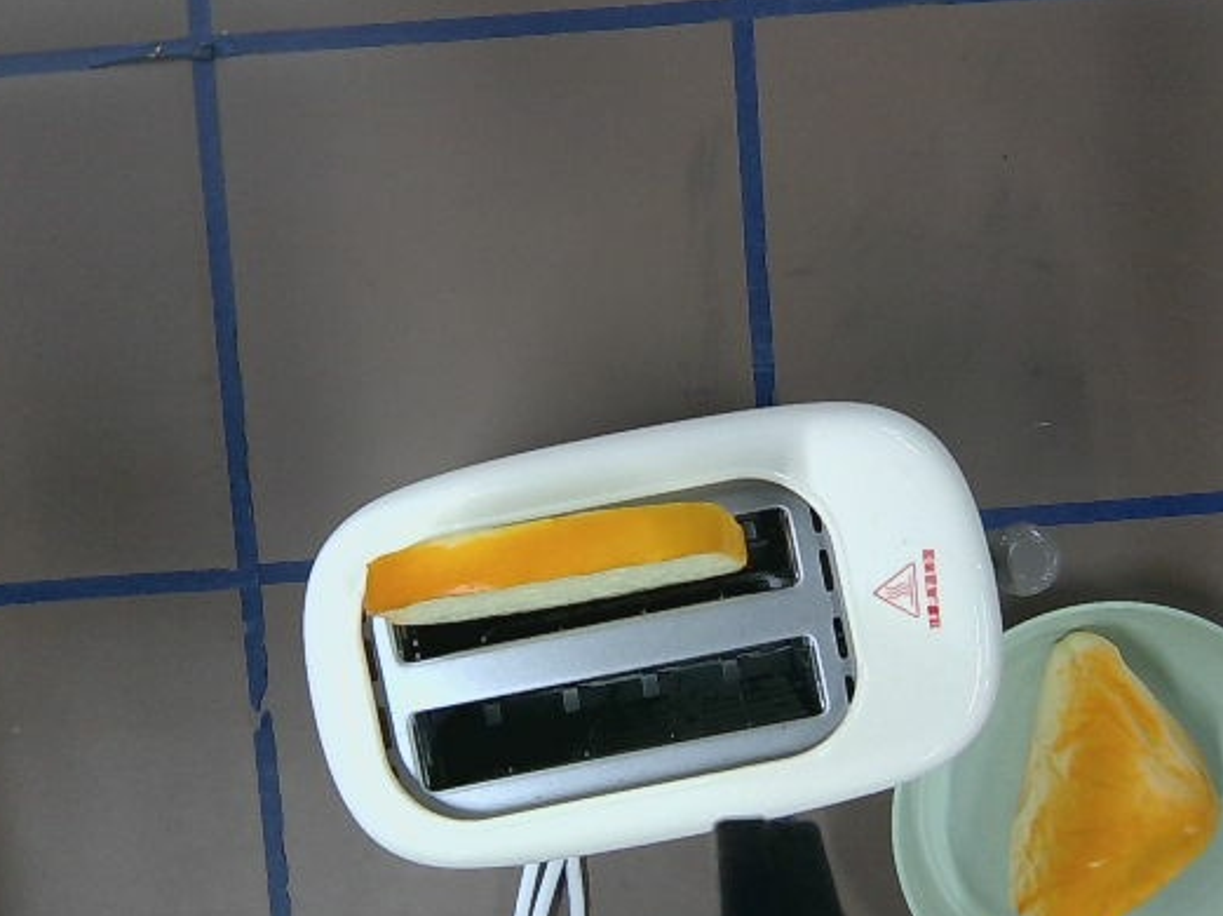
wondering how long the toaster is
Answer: 21.7 centimetres
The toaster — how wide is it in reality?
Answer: 12.8 centimetres
